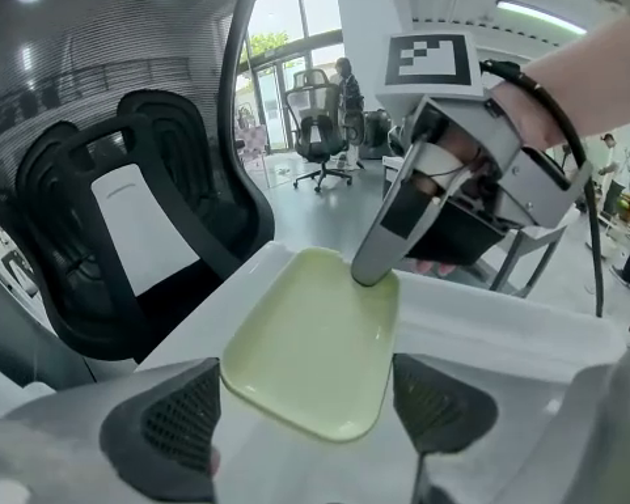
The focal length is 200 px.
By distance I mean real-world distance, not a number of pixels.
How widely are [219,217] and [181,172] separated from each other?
109 millimetres

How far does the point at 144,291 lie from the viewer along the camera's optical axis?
206 mm

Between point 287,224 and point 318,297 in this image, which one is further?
point 287,224

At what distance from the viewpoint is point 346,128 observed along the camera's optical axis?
183.8cm

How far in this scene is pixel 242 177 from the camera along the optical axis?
13.80 inches

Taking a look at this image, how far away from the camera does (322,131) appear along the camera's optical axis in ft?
5.518

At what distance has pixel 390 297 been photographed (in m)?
0.140

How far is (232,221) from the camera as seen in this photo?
361 millimetres

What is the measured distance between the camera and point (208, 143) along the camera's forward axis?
285 millimetres

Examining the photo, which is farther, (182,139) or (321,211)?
(321,211)

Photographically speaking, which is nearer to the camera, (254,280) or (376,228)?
(376,228)

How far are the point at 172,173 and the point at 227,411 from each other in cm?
31.7

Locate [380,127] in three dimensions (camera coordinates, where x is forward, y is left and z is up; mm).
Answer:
(2869, -1077, 2024)

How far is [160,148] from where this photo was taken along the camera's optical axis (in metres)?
0.226

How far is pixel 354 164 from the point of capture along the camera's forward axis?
2496mm

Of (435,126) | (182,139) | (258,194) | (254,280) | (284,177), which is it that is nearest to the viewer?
(435,126)

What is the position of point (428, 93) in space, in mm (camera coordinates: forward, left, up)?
(100, -75, 103)

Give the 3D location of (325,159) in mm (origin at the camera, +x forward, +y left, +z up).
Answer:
(1893, -111, 937)

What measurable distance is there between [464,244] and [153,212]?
0.328 m

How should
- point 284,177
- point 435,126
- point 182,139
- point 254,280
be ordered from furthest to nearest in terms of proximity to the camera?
point 284,177
point 182,139
point 254,280
point 435,126

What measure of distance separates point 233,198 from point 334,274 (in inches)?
11.63

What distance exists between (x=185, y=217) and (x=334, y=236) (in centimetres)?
118.8
